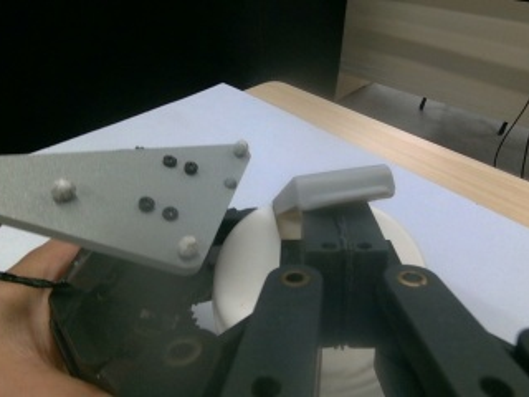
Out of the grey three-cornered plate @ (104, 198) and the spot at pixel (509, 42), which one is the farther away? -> the spot at pixel (509, 42)
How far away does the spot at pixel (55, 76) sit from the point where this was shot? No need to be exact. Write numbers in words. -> sixty-nine centimetres
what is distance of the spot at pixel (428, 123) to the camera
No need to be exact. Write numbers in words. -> one hundred seventy-nine centimetres
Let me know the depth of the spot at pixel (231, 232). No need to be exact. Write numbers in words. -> fourteen centimetres
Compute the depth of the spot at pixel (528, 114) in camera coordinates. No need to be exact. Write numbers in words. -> one hundred eighteen centimetres
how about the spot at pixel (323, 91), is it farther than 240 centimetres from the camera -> nope
